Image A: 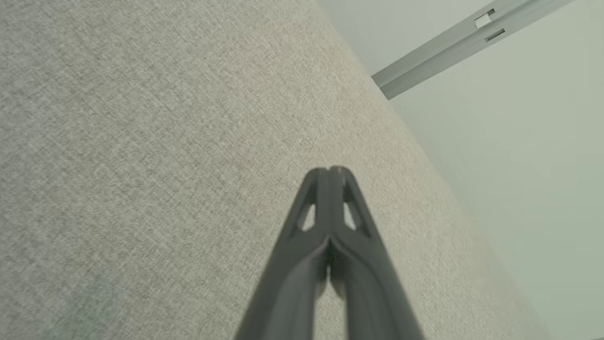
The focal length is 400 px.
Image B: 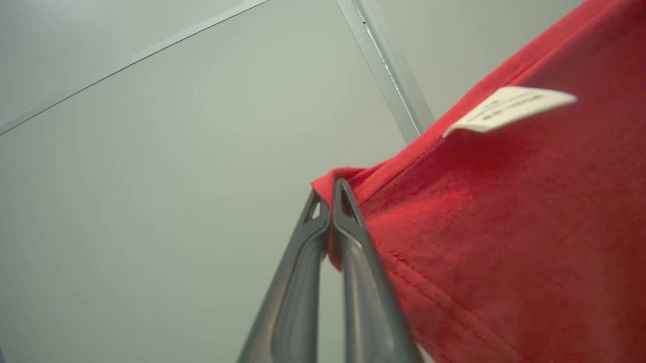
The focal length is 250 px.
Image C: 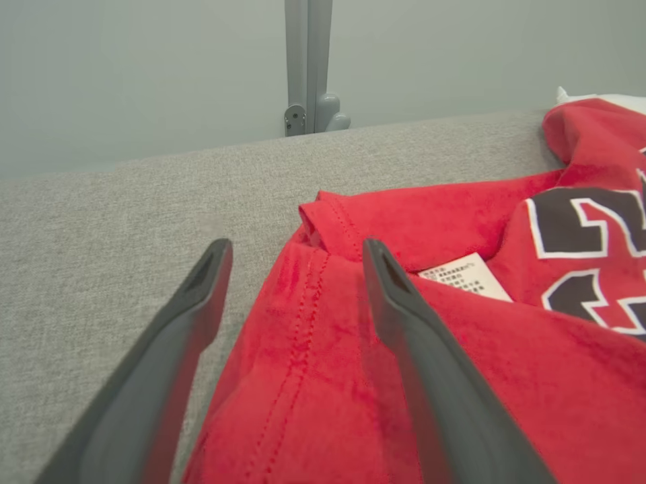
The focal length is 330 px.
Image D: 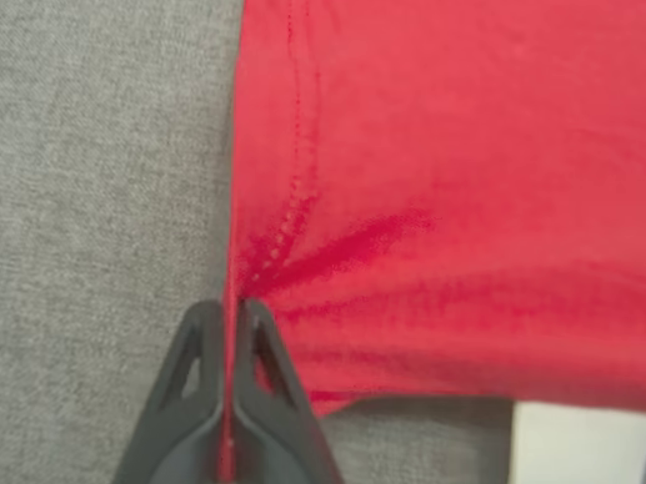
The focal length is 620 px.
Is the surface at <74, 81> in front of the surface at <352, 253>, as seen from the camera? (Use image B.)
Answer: no
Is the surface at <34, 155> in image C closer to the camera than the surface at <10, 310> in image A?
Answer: no
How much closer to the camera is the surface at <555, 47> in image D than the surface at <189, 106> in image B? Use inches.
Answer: 13.6 in
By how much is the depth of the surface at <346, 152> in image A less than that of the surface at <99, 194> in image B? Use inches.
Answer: 7.5 in
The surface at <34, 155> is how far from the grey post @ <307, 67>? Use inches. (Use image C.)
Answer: 17.3 in
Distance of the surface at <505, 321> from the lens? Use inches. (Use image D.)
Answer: 5.2 in
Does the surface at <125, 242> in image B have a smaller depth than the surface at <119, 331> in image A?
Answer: no
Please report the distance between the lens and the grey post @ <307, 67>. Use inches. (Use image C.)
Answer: 19.5 in
